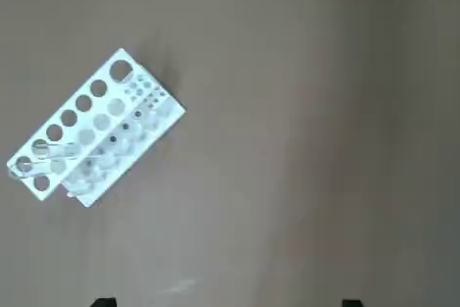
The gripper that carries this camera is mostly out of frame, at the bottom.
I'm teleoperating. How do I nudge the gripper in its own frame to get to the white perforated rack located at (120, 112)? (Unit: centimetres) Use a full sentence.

Reaching the white perforated rack means the fingers travel 17.0 cm to the left, 9.8 cm up and 35.2 cm forward.

